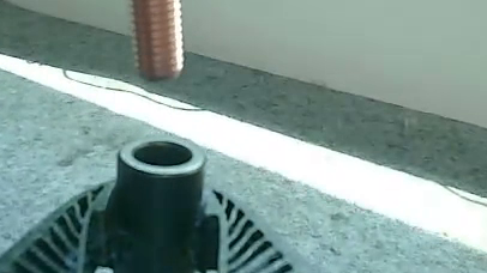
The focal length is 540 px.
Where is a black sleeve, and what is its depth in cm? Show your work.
Position in the image: (154, 219)
Endpoints: (106, 222), (197, 232)
Size in the image = sqrt((197 - 106)^2 + (232 - 222)^2) = 92 px
Real size: about 2.0 cm
Distance from the camera = focal length * real size / size in the image = 540 * 2.0 / 92 = 11.7 cm
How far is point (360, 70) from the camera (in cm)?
48.4
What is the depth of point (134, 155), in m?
0.12
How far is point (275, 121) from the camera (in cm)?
44.7
